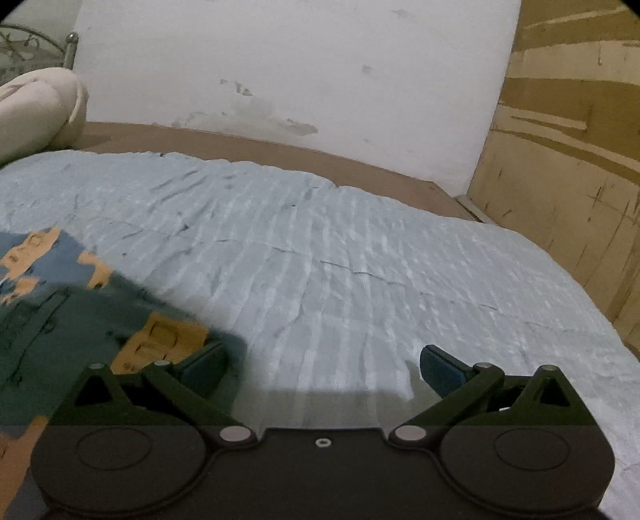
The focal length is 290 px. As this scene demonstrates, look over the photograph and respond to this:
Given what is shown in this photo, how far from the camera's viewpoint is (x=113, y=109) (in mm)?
1111

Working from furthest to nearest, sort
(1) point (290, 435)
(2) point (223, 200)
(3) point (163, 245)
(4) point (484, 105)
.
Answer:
(4) point (484, 105)
(2) point (223, 200)
(3) point (163, 245)
(1) point (290, 435)

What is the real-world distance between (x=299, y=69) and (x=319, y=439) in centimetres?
135.0

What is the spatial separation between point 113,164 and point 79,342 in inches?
17.41

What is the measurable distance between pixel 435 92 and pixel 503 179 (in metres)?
0.478

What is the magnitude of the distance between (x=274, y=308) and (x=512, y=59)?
1.491 m

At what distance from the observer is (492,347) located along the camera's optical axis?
22.2cm

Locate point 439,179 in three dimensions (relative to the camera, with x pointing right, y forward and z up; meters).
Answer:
(0.529, 1.248, 0.439)

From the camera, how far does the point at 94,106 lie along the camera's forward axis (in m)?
1.086

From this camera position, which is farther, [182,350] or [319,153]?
[319,153]

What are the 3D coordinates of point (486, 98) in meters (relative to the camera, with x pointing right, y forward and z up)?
(0.738, 1.033, 0.799)

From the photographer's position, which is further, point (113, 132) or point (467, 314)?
point (113, 132)

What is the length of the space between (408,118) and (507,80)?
534 mm

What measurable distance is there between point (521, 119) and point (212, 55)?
4.363 ft

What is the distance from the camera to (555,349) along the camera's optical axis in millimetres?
236

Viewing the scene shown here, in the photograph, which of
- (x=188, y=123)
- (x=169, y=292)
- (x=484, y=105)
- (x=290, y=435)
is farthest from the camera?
(x=188, y=123)

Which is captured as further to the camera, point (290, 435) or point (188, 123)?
point (188, 123)

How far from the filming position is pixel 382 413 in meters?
0.141

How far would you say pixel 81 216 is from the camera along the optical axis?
0.249m

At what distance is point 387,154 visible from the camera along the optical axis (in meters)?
1.217

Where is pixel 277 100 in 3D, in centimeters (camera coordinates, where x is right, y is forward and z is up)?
(-19.9, 112.5, 75.4)

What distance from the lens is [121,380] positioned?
75 mm

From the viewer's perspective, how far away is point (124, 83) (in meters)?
1.039
